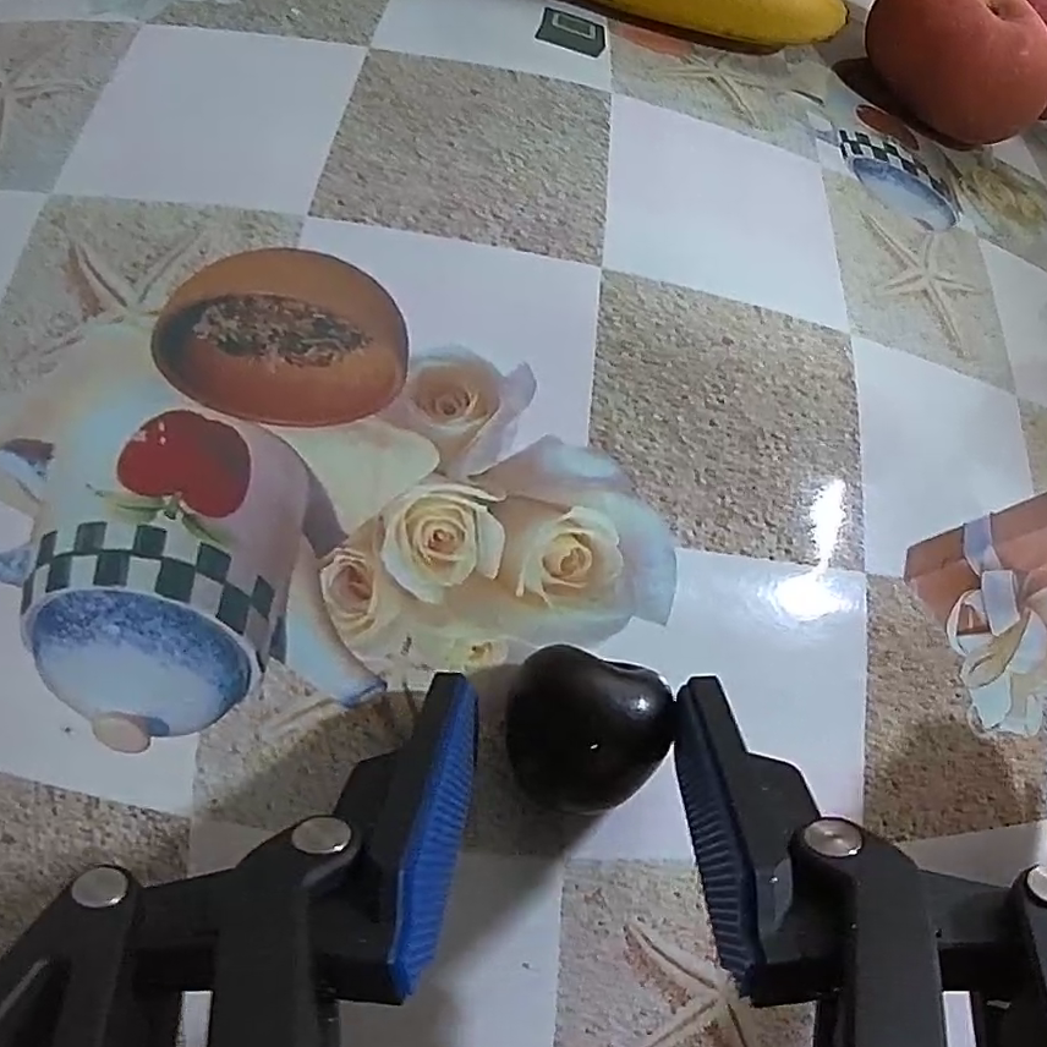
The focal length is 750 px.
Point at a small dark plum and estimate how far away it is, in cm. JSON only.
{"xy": [586, 744], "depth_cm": 11.4}
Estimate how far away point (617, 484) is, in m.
0.152
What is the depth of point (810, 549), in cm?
16.0
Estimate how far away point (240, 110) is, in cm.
15.5
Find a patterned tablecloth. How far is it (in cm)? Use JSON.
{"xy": [482, 151], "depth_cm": 16.9}
